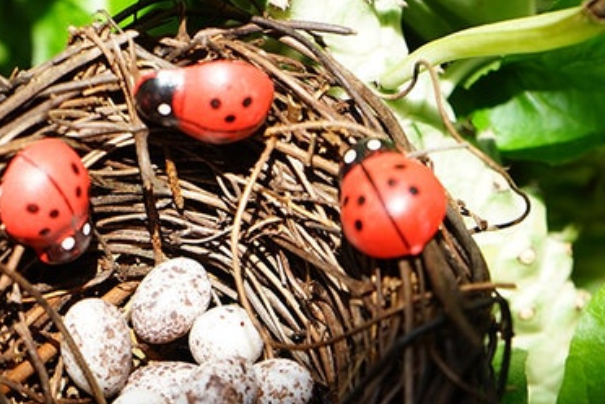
Which of the surface at x=539, y=101 and the surface at x=441, y=214 is the camera farther from?
A. the surface at x=441, y=214
B. the surface at x=539, y=101
B

Work out how far the speckled egg at x=98, y=346 is from the camera's viewpoint.
A. 15.1 cm
B. 43.8 cm
C. 74.5 cm
D. 25.7 cm
D

Please report the distance between the lens and the red ladybug figurine at x=207, y=100.
A. 23.5 cm
B. 41.9 cm
A

Depth reading at the surface at x=41, y=331?
A. 139.0 cm
B. 79.5 cm
C. 45.4 cm
D. 26.0 cm
D

Need depth of the surface at x=464, y=266 from the camera.
A. 12.3 cm
B. 23.0 cm
B

